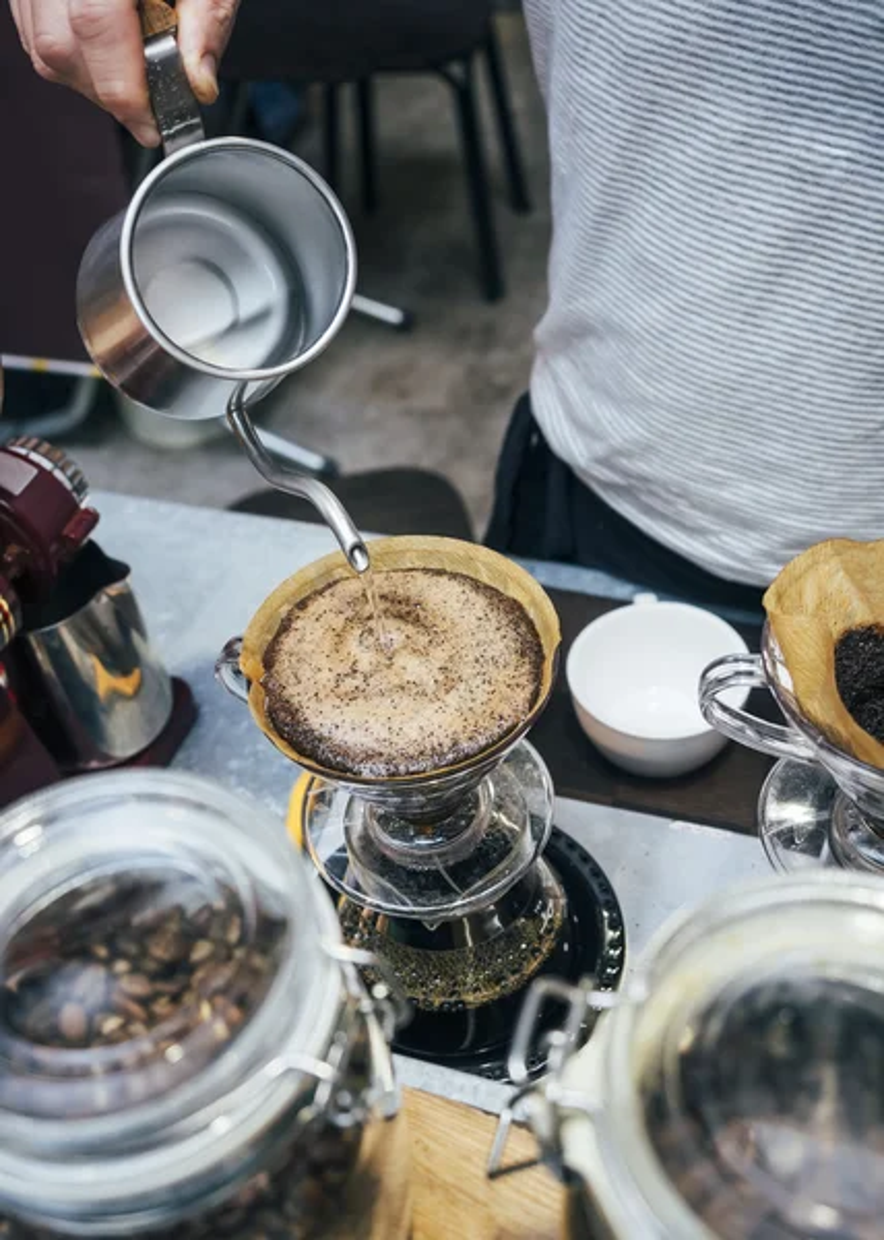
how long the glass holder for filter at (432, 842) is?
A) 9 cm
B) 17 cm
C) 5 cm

A) 9 cm

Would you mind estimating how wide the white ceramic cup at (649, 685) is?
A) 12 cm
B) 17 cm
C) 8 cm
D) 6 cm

C) 8 cm

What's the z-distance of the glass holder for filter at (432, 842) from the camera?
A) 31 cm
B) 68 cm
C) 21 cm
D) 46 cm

B) 68 cm

